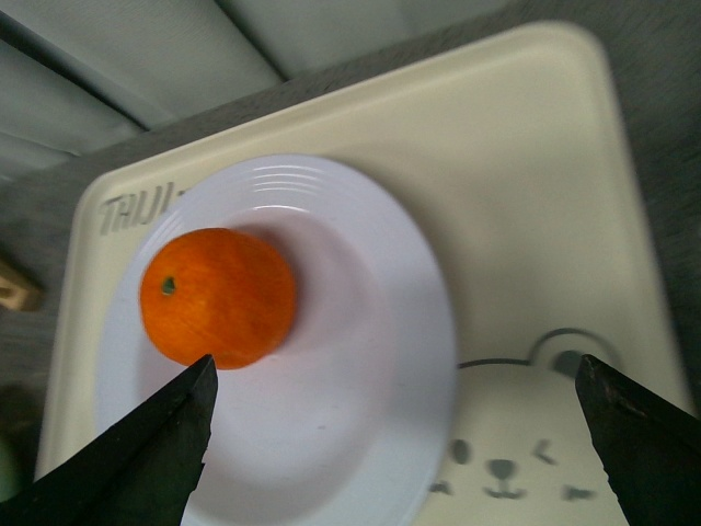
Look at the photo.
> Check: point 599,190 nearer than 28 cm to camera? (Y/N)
Y
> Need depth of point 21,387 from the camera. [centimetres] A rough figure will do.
35
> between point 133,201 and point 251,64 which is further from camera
point 133,201
